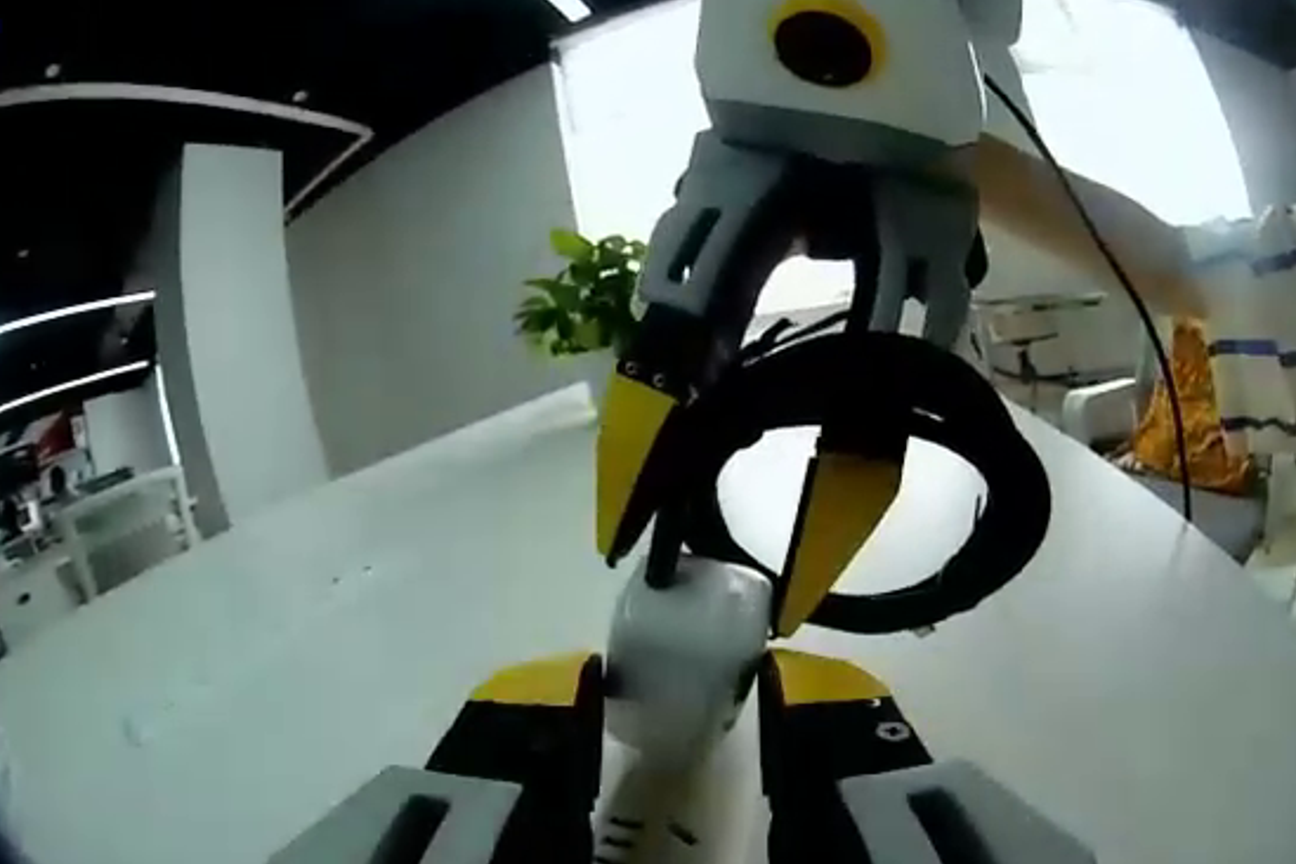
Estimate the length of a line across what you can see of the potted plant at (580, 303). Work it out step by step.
Actual span: about 25.2 cm
Opposite edges: (556, 358), (611, 237)
Span in pixels = sqrt((611 - 556)^2 + (358 - 237)^2) = 133 px
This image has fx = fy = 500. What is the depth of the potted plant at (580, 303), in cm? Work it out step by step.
Distance from the camera = focal length * actual span / span in pixels = 500 * 25.2 / 133 = 94.7 cm
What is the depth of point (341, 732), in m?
0.16
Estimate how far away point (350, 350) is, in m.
2.77
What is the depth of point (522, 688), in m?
0.09
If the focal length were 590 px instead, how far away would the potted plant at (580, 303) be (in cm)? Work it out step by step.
Distance from the camera = focal length * actual span / span in pixels = 590 * 25.2 / 133 = 111.8 cm
